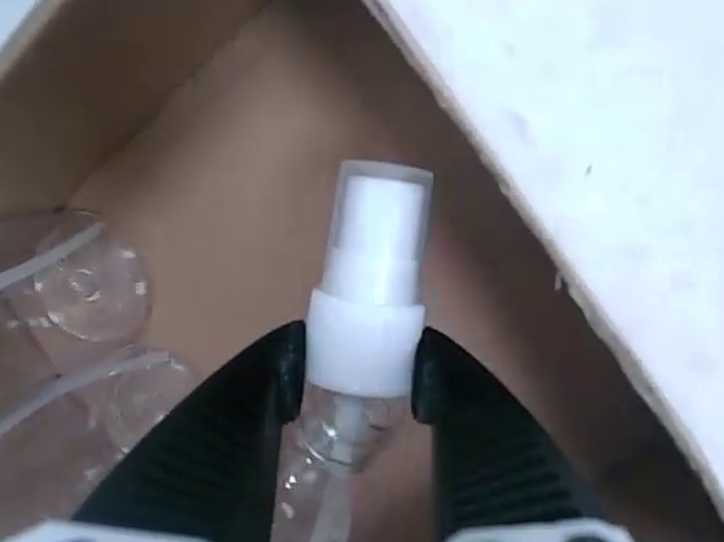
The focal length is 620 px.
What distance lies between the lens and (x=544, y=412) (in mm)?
169

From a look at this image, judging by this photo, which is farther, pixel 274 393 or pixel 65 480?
pixel 65 480

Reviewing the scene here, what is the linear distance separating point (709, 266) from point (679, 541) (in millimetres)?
70

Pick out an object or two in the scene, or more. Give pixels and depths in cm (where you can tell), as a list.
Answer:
- cardboard box (224, 117): 17.6 cm
- bottle (337, 437)

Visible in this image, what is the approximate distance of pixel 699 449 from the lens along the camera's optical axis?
0.153 meters

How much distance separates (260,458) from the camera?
0.330ft

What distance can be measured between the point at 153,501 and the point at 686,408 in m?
0.127

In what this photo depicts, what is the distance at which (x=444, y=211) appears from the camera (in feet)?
0.545

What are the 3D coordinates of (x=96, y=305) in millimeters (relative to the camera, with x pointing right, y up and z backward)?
(-82, -11, -195)

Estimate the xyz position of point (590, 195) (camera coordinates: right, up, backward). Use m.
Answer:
(0.056, 0.019, -0.152)

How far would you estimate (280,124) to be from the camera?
172mm

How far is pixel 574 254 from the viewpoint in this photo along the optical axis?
6.06 inches

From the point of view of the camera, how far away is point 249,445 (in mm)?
102

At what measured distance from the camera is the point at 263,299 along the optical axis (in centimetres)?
17.8

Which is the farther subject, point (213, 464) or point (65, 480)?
point (65, 480)

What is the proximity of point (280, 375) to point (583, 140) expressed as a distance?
0.301 feet

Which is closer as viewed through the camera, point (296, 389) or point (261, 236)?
point (296, 389)

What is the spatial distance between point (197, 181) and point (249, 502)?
0.361 ft
